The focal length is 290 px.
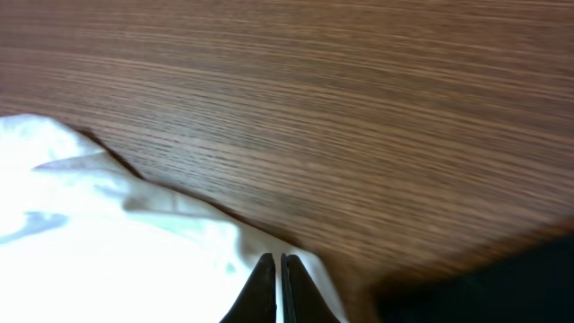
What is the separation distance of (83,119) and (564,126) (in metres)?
0.252

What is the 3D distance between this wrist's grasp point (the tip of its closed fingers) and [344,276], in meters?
0.044

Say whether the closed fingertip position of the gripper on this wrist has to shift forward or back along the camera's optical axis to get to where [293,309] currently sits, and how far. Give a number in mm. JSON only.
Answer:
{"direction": "back", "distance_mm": 35}

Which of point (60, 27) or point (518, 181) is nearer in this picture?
point (518, 181)

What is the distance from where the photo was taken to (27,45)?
220 mm

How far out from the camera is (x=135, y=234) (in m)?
0.154

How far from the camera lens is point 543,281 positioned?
0.101 metres

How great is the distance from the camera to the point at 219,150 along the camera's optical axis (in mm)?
155

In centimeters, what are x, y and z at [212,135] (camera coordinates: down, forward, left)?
(-1.3, 15.8, 3.9)

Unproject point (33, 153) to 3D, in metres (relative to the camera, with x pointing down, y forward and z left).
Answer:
(-0.004, 0.189, 0.165)

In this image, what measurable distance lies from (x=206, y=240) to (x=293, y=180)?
2.02 inches

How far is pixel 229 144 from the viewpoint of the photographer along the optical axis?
0.153m

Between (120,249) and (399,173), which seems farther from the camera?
(120,249)

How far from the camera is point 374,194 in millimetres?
128

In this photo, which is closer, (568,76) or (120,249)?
(568,76)

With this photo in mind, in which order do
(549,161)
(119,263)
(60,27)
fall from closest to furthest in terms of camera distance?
(549,161)
(119,263)
(60,27)

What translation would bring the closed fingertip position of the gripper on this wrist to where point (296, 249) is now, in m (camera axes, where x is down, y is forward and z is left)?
(0.006, 0.038, -0.006)

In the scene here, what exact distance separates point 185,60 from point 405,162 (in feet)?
0.442

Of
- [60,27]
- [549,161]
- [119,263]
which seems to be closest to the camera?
[549,161]

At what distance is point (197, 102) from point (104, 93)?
0.073 meters

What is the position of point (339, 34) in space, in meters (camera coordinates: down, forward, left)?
(-0.063, 0.145, -0.028)

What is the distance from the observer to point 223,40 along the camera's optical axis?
166 millimetres

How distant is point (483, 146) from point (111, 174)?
0.187m

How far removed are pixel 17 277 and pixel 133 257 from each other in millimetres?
88

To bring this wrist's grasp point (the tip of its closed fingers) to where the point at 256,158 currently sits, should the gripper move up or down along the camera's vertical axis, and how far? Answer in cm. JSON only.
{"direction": "up", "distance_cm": 3.6}

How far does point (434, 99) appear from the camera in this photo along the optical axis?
0.127m

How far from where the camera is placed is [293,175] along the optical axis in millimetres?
140
